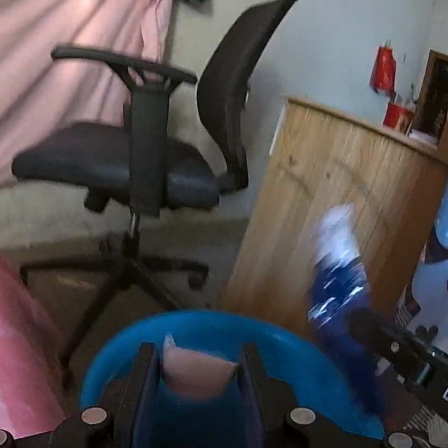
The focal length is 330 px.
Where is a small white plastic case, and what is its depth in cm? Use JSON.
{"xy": [196, 377], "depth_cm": 11.6}
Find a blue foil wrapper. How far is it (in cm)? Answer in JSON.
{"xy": [337, 277], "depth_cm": 18.8}
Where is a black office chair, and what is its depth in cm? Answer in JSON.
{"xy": [139, 163], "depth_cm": 50.9}
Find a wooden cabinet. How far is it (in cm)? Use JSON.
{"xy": [326, 202], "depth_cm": 59.9}
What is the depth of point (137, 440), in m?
0.074
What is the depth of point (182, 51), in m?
1.071
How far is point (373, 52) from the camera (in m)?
1.742
